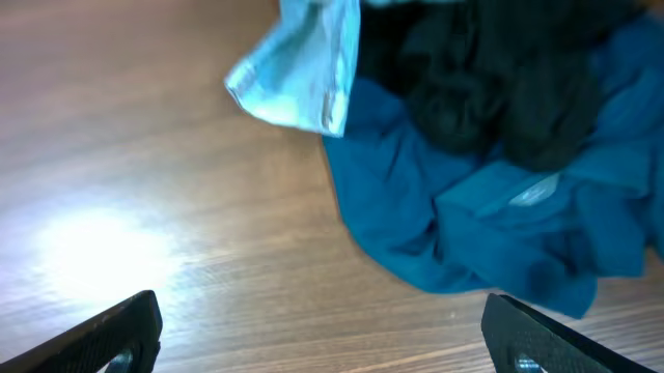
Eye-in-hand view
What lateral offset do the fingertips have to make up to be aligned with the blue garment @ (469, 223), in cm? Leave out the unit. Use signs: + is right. 12
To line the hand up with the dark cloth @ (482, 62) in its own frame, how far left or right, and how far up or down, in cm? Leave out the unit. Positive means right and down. (13, -5)
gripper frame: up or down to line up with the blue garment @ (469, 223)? down
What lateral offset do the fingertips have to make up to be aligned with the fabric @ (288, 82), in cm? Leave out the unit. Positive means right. -4
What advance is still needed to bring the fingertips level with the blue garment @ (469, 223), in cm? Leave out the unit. 19
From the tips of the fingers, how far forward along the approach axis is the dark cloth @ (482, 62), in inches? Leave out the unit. 9
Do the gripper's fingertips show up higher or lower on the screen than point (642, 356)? higher
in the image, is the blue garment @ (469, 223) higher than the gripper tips yes
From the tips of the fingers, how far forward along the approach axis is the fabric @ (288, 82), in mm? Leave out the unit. 302
